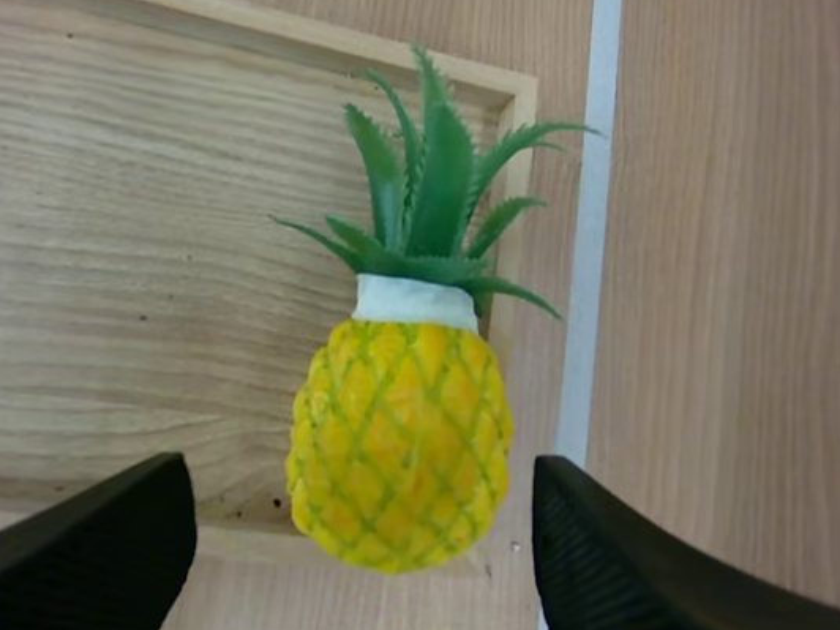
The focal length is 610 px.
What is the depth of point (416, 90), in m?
0.202
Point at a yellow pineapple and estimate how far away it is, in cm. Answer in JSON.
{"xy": [400, 438], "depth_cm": 14.0}
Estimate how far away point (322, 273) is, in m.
0.195
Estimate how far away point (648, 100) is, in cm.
24.0
